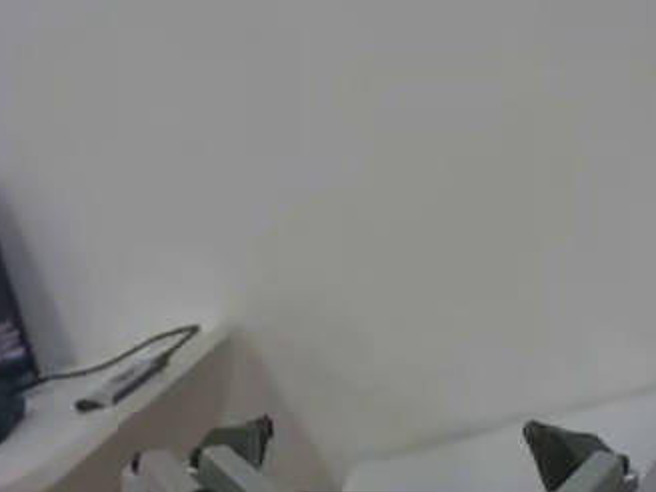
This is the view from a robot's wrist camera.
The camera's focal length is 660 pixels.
distance from camera to the surface at (x=557, y=157) (m)?
Answer:
0.642 m
How far is the surface at (x=275, y=227) from where the picture was taken (m)?
Answer:
0.723 m
Taking 1 m as the threshold, is the surface at (x=319, y=119) beyond it from the camera? Write 1 for yes and 0 for no.
Answer:
0
What depth would a depth sensor at the camera report for the surface at (x=529, y=183) (m)?
Answer:
0.652 m
How far is the surface at (x=449, y=341) from me, looking through this camera (m)?
Answer:
0.695 m
Range to the surface at (x=363, y=201) (m)?
Answer:
0.695 m
